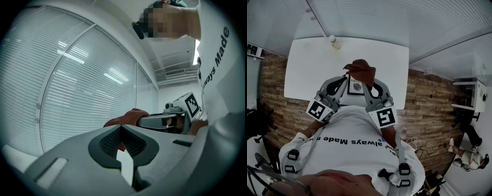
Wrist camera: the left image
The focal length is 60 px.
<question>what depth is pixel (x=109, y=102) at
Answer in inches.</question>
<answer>24.0 in</answer>
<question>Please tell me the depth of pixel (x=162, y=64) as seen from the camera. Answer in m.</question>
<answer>2.031 m</answer>
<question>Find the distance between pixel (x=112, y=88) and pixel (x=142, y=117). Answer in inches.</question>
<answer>21.9 in</answer>
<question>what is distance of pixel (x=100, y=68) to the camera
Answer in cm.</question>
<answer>56.1 cm</answer>
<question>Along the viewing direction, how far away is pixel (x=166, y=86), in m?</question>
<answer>2.649 m</answer>
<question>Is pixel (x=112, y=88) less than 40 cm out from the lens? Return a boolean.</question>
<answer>False</answer>
